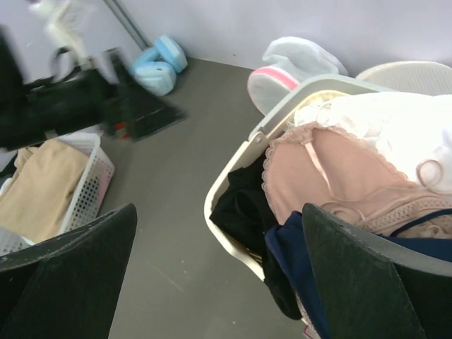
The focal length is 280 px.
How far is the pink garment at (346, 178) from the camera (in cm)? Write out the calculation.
Physical size ≈ 15.6 cm
Endpoints: (264, 169), (418, 186)
Size in the image = √((418 - 264)² + (186 - 169)²) = 155 px
Distance from the camera = focal length × physical size / size in the image = 280 × 15.6 / 155 = 28.2 cm
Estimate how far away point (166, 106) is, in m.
0.345
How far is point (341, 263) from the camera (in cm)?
10.0
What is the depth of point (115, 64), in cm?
29.3
